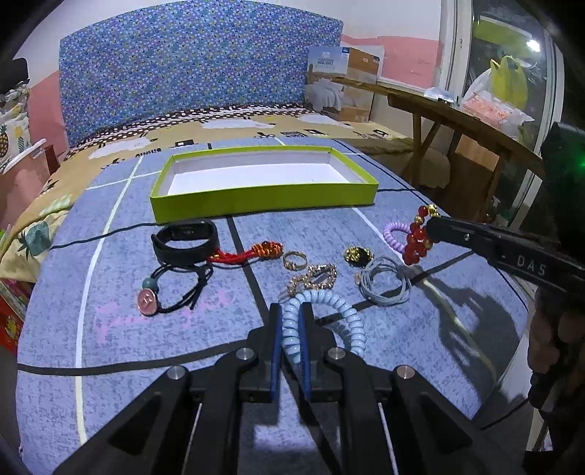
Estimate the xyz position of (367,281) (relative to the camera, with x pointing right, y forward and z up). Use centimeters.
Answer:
(6.5, 17.9, -2.5)

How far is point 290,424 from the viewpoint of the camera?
0.326 ft

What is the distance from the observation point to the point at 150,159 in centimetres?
37.1

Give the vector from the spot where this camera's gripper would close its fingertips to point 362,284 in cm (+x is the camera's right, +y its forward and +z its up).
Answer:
(6.0, 4.8, 0.7)

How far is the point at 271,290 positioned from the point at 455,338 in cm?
16.5

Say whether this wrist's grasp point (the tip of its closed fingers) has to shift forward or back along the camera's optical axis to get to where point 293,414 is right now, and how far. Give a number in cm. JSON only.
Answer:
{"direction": "back", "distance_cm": 2.6}

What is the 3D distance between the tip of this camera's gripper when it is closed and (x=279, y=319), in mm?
27

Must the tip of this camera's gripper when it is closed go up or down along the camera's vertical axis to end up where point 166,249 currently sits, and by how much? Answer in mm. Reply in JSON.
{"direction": "up", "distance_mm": 37}

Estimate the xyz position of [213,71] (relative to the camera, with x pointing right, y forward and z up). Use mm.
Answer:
(-466, 996, 1107)

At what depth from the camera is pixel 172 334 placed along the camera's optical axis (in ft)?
0.436

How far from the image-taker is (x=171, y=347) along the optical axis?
0.410ft

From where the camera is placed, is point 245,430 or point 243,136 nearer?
point 245,430

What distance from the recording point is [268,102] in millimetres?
1316

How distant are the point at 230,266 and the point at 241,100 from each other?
1.470 metres

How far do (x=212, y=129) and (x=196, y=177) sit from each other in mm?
698

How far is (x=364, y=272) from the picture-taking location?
0.187 metres

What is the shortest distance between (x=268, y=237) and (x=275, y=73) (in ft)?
5.022

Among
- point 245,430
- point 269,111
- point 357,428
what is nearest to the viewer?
point 357,428

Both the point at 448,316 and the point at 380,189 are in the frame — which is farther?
the point at 380,189

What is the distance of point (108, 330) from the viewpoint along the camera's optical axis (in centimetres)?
12.1

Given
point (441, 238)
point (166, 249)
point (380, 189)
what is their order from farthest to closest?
point (380, 189) > point (166, 249) > point (441, 238)

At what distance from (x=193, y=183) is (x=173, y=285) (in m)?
0.185

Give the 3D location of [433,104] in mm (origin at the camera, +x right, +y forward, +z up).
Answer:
(334, 356, 339)

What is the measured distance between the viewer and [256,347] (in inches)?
3.23

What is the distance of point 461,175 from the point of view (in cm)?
94.7

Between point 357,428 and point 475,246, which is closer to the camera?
point 357,428

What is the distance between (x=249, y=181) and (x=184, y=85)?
126.8 cm
